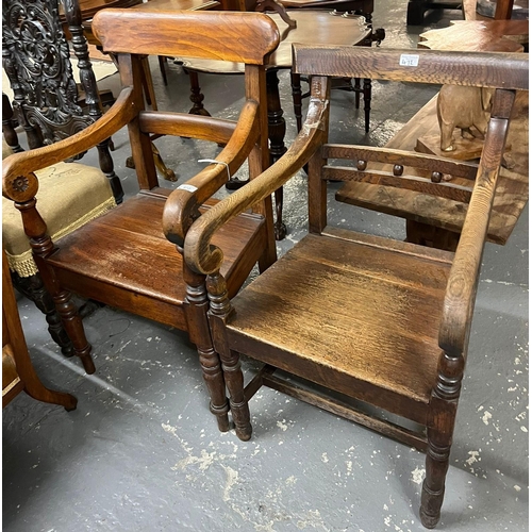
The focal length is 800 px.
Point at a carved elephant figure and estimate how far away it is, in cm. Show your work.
Pixel: (462, 112)
Endpoints: (441, 147), (482, 88)
Apparent size = sqrt((482 - 441)^2 + (147 - 88)^2) = 72 px
Actual size: about 19.1 cm
Distance from the camera = focal length * actual size / apparent size = 800 * 19.1 / 72 = 212.2 cm
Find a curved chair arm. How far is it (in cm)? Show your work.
Pixel: (474, 240)
Endpoints: (448, 353), (505, 92)
Apparent size = sqrt((505 - 448)^2 + (353 - 92)^2) = 267 px
Actual size: about 48.1 cm
Distance from the camera = focal length * actual size / apparent size = 800 * 48.1 / 267 = 144.1 cm
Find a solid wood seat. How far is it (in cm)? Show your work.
Pixel: (352, 317)
Endpoints: (233, 300), (437, 328)
Apparent size = sqrt((437 - 233)^2 + (328 - 300)^2) = 206 px
Actual size: about 44.2 cm
Distance from the camera = focal length * actual size / apparent size = 800 * 44.2 / 206 = 171.7 cm
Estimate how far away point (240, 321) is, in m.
1.720
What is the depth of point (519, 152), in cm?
225.0
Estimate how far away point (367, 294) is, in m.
1.764
